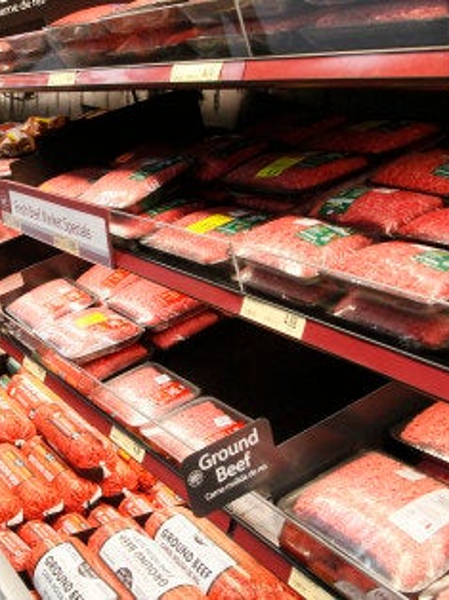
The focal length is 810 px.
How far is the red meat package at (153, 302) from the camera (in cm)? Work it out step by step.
Edge pixels: (104, 301), (202, 306)
Real size ≈ 25.6 cm
Size in the image = √((202 − 104)² + (306 − 301)²) = 98 px
Depth = focal length × real size / size in the image = 810 × 25.6 / 98 = 211.6 cm
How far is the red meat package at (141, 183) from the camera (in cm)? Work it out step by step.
Edge pixels: (79, 200), (190, 162)
Real size ≈ 29.6 cm
Size in the image = √((190 − 79)² + (200 − 162)²) = 117 px
Depth = focal length × real size / size in the image = 810 × 29.6 / 117 = 204.9 cm
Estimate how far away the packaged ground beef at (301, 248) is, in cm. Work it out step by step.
Edge pixels: (232, 252), (370, 240)
Real size ≈ 24.8 cm
Size in the image = √((370 − 232)² + (252 − 240)²) = 139 px
Depth = focal length × real size / size in the image = 810 × 24.8 / 139 = 144.5 cm
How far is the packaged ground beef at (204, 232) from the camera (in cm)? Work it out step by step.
Edge pixels: (140, 241), (268, 219)
Real size ≈ 27.0 cm
Size in the image = √((268 − 140)² + (241 − 219)²) = 130 px
Depth = focal length × real size / size in the image = 810 × 27.0 / 130 = 168.2 cm
